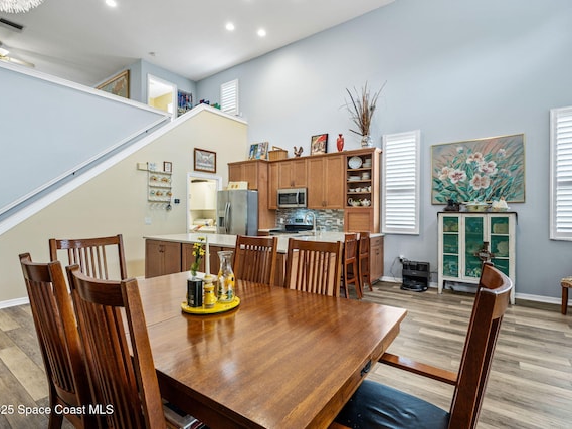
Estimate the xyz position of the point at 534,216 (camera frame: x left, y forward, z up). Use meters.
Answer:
(-3.39, 4.02, -0.03)

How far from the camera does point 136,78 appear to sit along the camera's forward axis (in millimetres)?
7688

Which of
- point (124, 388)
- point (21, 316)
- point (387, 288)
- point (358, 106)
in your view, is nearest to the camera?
point (124, 388)

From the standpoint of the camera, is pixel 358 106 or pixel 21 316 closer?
pixel 21 316

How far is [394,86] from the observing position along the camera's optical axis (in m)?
5.25

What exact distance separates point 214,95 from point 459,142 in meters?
6.20

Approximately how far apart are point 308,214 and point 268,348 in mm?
5214

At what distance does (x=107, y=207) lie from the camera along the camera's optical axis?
16.6 ft

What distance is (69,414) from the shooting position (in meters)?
1.25

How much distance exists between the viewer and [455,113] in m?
4.63

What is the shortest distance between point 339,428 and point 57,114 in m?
6.41

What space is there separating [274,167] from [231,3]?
3031mm

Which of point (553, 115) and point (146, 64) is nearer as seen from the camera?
point (553, 115)

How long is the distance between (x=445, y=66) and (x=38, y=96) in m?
6.55

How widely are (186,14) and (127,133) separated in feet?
8.28

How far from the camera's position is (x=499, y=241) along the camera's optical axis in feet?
12.9

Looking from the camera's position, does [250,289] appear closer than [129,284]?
No

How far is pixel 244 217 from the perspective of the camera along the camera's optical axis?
6.12 meters

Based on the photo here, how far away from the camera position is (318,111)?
6231mm

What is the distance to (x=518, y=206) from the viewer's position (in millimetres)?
4123

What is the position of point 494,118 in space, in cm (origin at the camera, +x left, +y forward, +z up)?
(-303, 431, 140)

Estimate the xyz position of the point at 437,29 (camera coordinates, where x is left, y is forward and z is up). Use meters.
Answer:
(-2.46, 4.83, 2.99)

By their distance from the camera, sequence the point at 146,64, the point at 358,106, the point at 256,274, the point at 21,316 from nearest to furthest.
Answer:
the point at 256,274 < the point at 21,316 < the point at 358,106 < the point at 146,64
